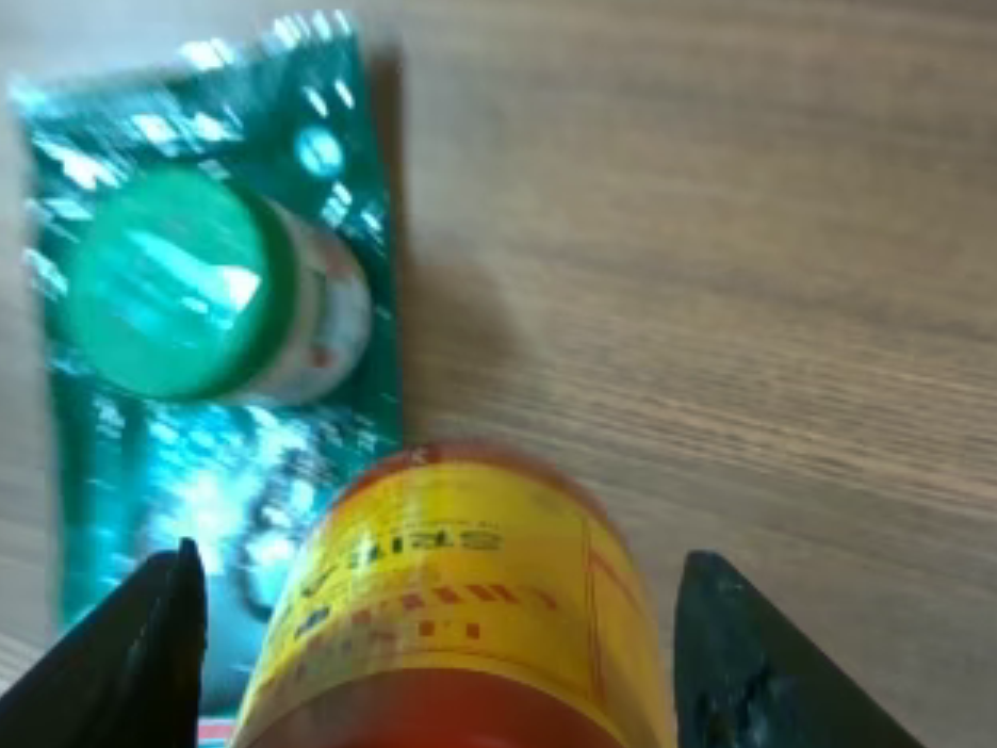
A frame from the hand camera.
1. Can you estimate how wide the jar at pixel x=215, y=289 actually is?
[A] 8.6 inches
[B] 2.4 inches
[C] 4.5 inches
[B] 2.4 inches
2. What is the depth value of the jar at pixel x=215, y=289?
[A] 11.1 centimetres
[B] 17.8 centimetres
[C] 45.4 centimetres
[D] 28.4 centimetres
[D] 28.4 centimetres
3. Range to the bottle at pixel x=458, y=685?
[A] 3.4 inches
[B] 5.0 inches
[A] 3.4 inches
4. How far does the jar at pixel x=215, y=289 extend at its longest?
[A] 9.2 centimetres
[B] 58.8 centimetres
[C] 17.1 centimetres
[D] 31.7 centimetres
[A] 9.2 centimetres
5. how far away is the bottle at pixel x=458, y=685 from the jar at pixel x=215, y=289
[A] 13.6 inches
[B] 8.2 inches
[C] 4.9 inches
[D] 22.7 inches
[B] 8.2 inches
